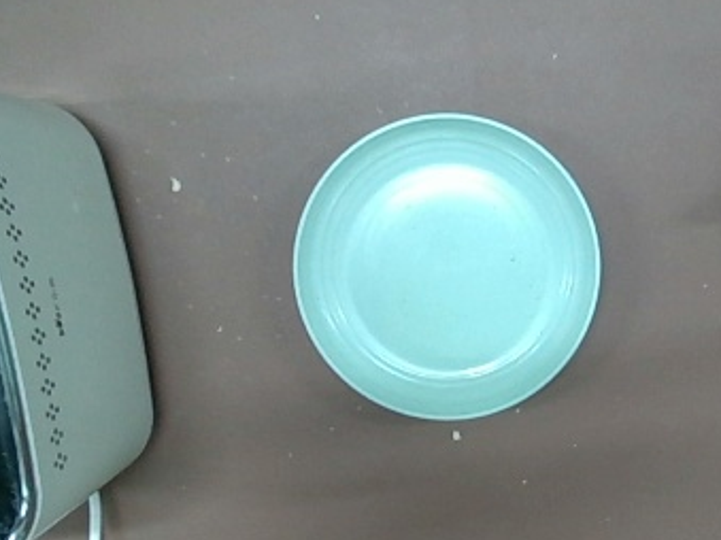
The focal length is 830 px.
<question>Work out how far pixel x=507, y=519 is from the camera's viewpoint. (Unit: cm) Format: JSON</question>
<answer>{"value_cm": 56.6}</answer>
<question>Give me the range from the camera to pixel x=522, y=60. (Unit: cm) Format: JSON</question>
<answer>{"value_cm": 53.9}</answer>
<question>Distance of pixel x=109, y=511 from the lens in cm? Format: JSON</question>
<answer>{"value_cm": 59.9}</answer>
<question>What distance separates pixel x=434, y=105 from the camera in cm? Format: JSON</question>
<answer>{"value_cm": 54.8}</answer>
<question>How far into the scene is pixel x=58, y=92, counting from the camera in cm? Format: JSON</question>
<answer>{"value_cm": 57.6}</answer>
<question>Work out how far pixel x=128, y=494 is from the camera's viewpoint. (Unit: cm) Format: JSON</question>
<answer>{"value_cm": 59.6}</answer>
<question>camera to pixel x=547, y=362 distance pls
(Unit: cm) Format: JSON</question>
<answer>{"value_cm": 53.6}</answer>
